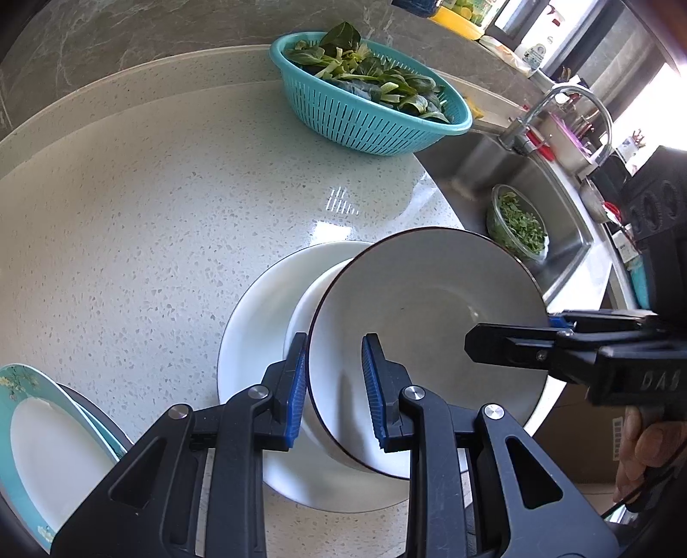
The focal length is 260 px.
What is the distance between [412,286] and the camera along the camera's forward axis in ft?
0.50

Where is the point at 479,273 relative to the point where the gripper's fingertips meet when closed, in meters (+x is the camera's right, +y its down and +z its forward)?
(0.082, -0.041, 0.012)

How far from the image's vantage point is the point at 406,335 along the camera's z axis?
0.16m

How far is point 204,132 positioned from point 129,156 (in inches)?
4.04

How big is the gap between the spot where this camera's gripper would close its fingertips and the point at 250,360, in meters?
0.05

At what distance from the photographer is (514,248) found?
2.520 ft

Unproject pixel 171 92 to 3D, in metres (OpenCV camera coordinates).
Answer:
(-0.262, -0.297, 0.269)

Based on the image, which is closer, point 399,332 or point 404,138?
point 399,332

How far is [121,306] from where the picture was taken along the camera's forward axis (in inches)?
6.53

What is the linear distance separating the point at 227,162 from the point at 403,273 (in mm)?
233

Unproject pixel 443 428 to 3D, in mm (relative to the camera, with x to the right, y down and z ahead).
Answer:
(28, 39, 62)

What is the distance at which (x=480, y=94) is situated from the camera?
0.57 meters

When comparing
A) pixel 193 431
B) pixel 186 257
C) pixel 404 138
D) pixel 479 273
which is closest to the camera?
pixel 193 431

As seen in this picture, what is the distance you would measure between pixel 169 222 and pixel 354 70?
29.6cm

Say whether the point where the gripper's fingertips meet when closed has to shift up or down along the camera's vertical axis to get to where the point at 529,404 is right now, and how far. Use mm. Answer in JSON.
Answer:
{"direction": "down", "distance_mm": 33}

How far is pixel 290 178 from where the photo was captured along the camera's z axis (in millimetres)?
269

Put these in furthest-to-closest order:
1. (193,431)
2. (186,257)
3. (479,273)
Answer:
(186,257), (479,273), (193,431)

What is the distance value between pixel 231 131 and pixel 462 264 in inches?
12.01

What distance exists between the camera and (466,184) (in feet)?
2.78

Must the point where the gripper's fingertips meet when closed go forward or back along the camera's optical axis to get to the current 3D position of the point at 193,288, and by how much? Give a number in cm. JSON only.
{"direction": "forward", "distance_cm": 6.3}

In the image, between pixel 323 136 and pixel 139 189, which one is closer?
pixel 139 189

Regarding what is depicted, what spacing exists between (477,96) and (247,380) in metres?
0.89

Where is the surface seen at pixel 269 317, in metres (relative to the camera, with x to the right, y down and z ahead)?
(-0.042, 0.020, 0.154)

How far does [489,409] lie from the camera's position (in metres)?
0.07

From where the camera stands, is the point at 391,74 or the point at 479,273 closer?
the point at 479,273

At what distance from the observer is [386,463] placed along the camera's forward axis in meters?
0.10

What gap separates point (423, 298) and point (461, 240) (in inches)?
1.69
